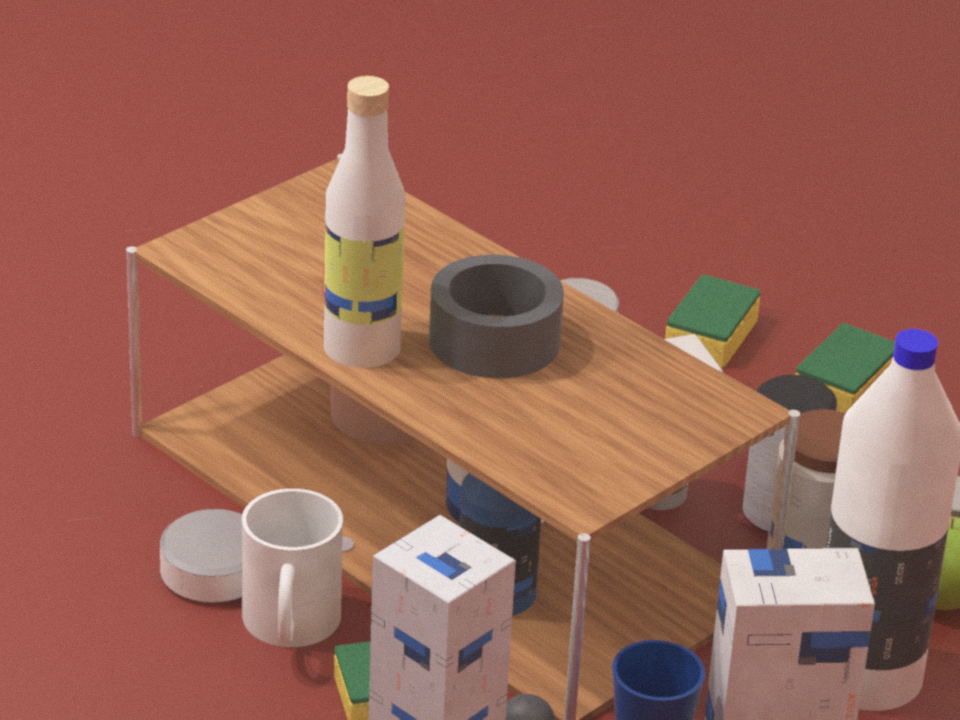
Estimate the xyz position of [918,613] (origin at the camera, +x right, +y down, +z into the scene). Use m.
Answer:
(0.328, 0.190, 2.160)

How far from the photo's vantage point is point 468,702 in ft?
6.688

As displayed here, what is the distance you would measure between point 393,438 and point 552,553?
0.640ft

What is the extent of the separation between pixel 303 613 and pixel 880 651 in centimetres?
44.1

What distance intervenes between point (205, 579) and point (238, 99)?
0.820 m

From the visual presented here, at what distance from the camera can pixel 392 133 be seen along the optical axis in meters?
2.906

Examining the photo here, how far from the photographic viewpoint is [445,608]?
196.9 cm

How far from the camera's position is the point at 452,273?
225.8 cm

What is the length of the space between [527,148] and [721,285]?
34.5 centimetres

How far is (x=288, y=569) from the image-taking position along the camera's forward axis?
218.2 cm

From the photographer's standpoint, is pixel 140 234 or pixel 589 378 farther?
pixel 140 234

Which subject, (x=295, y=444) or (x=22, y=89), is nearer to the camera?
(x=295, y=444)

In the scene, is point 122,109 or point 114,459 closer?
point 114,459

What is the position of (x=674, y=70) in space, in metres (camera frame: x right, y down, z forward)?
(0.205, -0.305, 3.041)

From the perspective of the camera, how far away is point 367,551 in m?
2.328

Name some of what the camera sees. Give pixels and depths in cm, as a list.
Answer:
- sponge (716, 316): 258.8 cm

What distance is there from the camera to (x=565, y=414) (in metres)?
2.189

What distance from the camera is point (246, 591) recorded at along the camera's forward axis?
2233 millimetres
